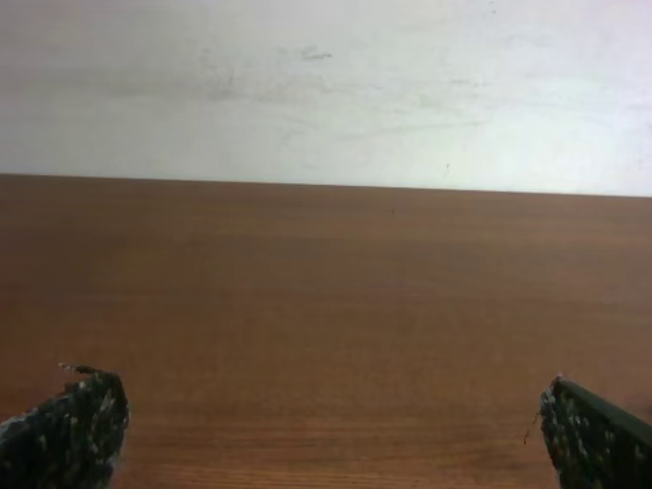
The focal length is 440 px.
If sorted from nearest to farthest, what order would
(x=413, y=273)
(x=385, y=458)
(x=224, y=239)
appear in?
(x=385, y=458)
(x=413, y=273)
(x=224, y=239)

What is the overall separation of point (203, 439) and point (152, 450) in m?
0.029

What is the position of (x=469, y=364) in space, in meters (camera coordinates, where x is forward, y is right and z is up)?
(0.331, 0.109, -0.091)

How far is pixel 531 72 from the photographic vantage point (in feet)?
1.762

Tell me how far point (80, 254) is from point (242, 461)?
30.1 centimetres

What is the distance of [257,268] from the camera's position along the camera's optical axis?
0.441m

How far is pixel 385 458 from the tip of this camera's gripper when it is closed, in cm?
19.7

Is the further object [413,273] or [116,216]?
[116,216]

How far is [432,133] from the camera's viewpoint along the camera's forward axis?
58.4cm

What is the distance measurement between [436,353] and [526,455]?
3.74 inches

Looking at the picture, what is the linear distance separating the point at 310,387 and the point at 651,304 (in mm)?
329

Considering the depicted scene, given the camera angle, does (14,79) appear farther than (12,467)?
Yes

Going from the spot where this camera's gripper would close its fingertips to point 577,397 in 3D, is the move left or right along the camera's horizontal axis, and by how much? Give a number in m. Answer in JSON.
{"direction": "right", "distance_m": 0.046}

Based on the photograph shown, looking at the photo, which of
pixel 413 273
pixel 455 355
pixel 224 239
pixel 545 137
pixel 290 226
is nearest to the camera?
pixel 455 355

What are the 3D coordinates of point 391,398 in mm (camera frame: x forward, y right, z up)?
(304, 46, -107)

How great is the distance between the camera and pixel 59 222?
51.6cm

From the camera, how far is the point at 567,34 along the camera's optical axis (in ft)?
1.685

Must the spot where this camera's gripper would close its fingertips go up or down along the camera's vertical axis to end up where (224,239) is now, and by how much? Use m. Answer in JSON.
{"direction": "up", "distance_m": 0.039}

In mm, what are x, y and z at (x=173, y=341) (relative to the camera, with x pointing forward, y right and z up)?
(350, -119, -76)

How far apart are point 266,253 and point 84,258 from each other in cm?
18.1

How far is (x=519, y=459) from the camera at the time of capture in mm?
264

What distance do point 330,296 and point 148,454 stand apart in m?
0.192

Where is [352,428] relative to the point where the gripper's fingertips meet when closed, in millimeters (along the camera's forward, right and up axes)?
(188, 14, -85)

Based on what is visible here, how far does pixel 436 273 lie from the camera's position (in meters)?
0.436

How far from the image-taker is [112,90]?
1.904 feet

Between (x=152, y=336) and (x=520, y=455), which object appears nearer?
(x=520, y=455)

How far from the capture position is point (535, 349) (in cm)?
34.6
